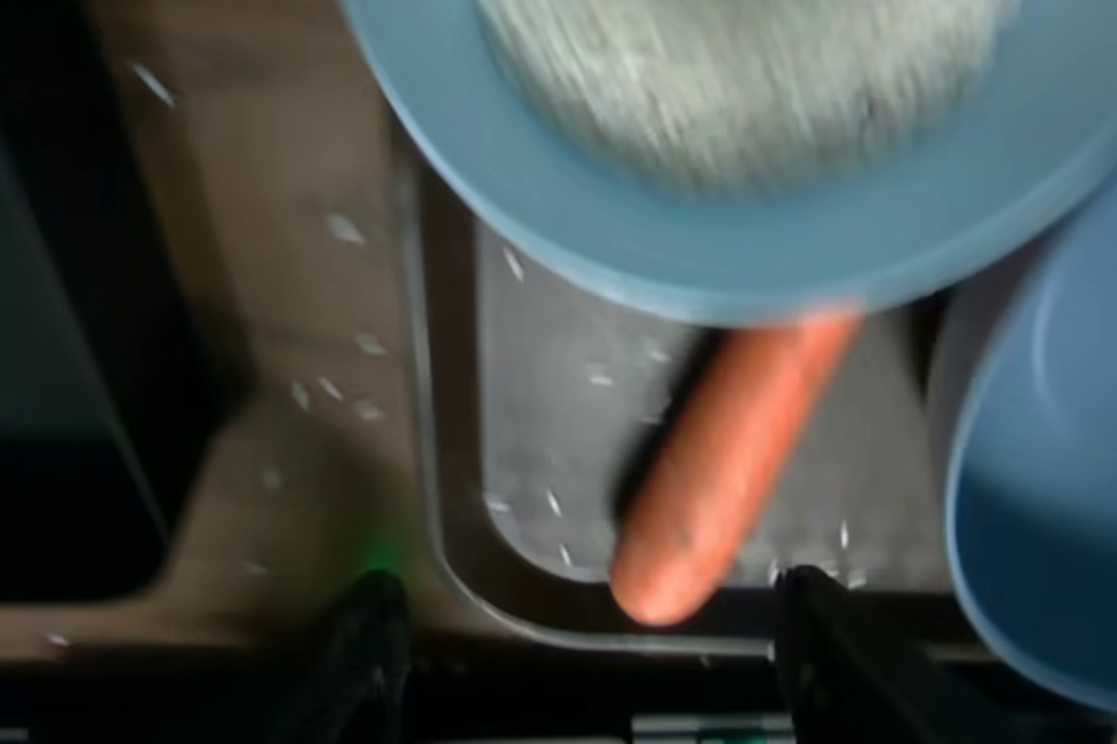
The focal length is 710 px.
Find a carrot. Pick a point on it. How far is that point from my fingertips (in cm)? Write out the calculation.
Where the fingertips would meet: pixel (584, 603), depth ≈ 9.5 cm
Carrot: pixel (725, 452), depth ≈ 16.8 cm
Forward = object depth − fingertip depth = 16.8 − 9.5 = 7.3 cm
Right of the fingertips ≈ 3.2 cm
Down from the fingertips ≈ -1.0 cm
Total distance = √(forward² + right² + down²) = √(7.3² + 3.2² + (-1.0)²) = 8.0 cm
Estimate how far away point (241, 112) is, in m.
0.15
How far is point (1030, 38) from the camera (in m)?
0.13
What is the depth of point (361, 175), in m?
0.15
